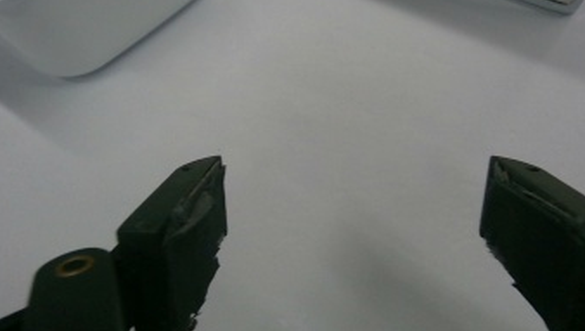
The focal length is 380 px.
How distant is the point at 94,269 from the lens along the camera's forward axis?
0.06 m

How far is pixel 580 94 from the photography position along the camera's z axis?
17.0cm

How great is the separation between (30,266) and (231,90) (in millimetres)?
113

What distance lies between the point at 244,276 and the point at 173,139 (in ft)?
0.25

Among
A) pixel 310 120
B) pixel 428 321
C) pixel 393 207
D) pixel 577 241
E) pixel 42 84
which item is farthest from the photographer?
pixel 42 84

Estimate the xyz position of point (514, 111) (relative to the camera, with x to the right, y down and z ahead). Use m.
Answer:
(0.105, -0.025, 0.169)

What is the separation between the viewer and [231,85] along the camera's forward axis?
0.20 meters

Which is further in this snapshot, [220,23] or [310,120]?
[220,23]

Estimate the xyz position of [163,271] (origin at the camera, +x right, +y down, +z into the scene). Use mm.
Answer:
(-22, 18, 66)

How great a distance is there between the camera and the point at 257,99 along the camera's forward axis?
189mm

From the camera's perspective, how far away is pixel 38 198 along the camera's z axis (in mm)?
175

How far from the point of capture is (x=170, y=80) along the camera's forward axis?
0.20m

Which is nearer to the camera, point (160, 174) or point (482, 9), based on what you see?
point (160, 174)

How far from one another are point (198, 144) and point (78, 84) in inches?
3.21

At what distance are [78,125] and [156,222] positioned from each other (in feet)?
0.50

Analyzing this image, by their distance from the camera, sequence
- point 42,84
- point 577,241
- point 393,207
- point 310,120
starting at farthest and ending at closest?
1. point 42,84
2. point 310,120
3. point 393,207
4. point 577,241

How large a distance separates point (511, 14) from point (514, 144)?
89mm

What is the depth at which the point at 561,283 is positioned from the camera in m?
0.07

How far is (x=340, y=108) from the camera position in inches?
7.16

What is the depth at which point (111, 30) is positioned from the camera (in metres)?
0.20

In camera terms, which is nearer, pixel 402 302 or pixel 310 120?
pixel 402 302

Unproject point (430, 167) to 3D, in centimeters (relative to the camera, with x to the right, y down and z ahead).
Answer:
(6.0, 0.1, 16.1)

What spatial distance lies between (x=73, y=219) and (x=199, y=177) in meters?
0.11
